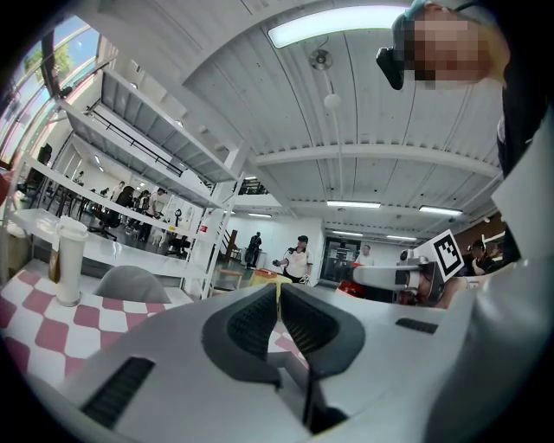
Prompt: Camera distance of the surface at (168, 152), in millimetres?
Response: 1266 millimetres.

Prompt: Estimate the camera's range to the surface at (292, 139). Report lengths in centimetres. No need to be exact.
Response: 204 centimetres.

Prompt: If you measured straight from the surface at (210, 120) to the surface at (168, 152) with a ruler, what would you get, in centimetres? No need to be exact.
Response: 84 centimetres.

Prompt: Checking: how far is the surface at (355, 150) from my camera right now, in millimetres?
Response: 1688 millimetres.

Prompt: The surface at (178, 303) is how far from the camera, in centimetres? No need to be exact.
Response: 113 centimetres.

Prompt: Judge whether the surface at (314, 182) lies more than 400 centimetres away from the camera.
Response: Nope.

